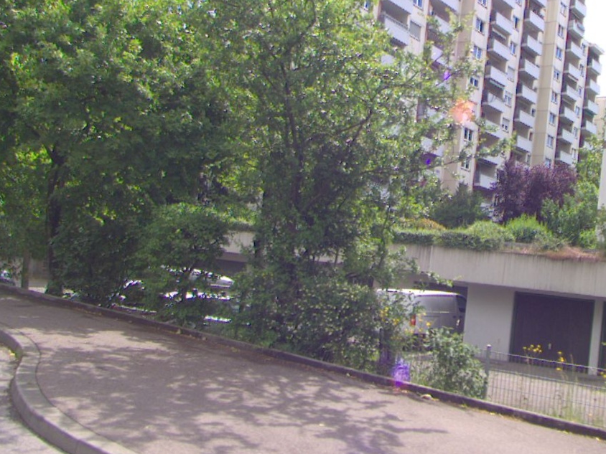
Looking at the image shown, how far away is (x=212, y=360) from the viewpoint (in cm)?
811

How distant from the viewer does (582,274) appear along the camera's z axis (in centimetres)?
1955

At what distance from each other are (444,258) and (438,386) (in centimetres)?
1437

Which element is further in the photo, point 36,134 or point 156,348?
point 36,134

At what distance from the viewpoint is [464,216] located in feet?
175

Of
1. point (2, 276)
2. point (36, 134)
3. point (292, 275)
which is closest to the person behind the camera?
point (292, 275)

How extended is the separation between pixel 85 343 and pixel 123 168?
3347 millimetres

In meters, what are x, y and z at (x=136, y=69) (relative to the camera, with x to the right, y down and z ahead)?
(-2.30, -2.12, 10.52)

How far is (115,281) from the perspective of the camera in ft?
40.5

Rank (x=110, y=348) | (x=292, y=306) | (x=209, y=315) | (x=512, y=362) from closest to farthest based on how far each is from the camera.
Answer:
1. (x=110, y=348)
2. (x=292, y=306)
3. (x=209, y=315)
4. (x=512, y=362)

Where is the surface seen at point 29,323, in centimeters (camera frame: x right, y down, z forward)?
(-336, 117, 936)

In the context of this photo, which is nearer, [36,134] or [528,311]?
[36,134]

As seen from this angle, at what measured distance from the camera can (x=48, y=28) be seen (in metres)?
10.8

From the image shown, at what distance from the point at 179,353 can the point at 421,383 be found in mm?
2755

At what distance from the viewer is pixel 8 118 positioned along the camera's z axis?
12274 millimetres

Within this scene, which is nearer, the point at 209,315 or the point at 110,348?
the point at 110,348

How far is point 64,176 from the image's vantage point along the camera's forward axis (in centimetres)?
1175

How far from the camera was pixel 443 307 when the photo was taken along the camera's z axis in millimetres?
23238

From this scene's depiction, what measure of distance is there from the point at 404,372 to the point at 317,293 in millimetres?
1438

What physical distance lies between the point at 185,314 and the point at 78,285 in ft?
7.65

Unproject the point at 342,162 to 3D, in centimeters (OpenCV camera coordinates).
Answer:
(51, -77, 892)

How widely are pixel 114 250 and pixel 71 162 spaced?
171 cm

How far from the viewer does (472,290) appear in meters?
22.2
